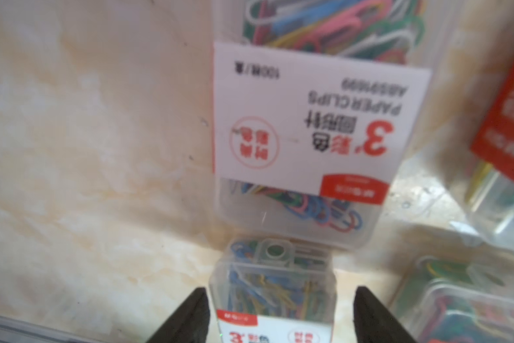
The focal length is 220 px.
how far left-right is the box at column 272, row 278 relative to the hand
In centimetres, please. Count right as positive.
-0.3
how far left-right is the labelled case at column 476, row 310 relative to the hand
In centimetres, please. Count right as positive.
7.3
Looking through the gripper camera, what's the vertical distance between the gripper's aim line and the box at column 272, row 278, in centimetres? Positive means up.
1.0
